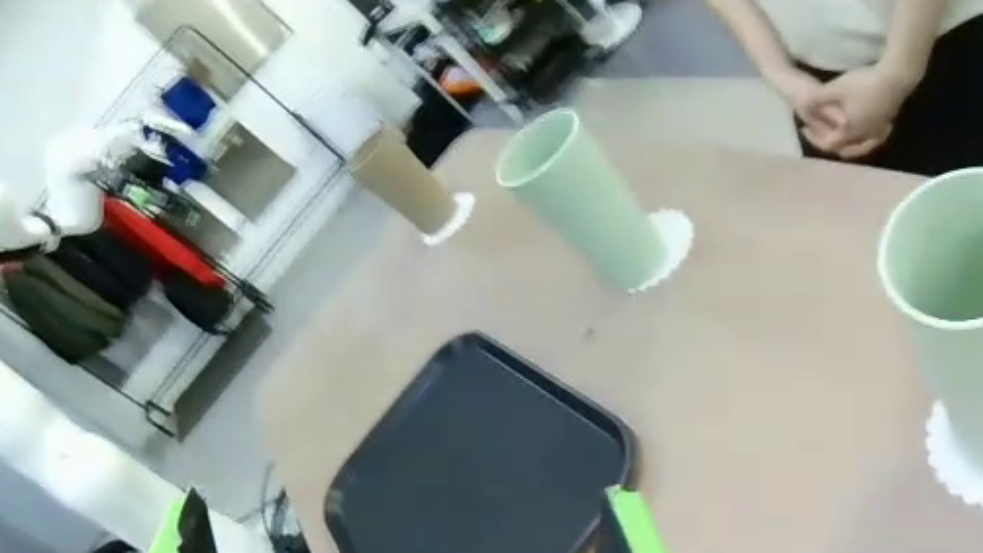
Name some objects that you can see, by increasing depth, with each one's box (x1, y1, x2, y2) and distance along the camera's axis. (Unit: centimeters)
1. green cup: [496, 110, 667, 290]; 53.3 cm
2. white coaster: [630, 210, 695, 292]; 62.4 cm
3. brown cup: [349, 127, 455, 235]; 92.6 cm
4. white coaster: [422, 192, 475, 247]; 99.8 cm

